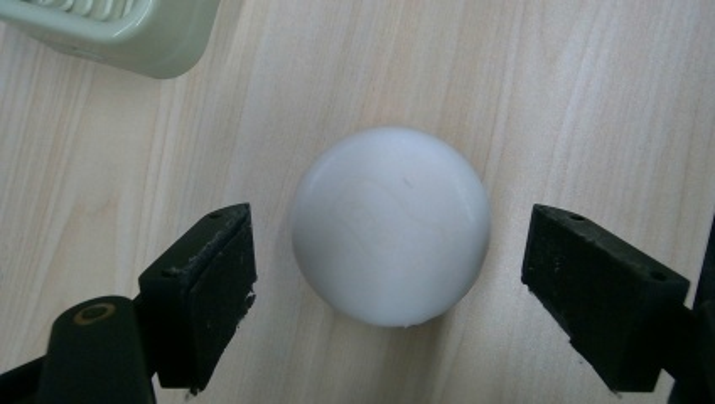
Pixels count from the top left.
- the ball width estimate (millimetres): 62
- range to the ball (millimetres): 112
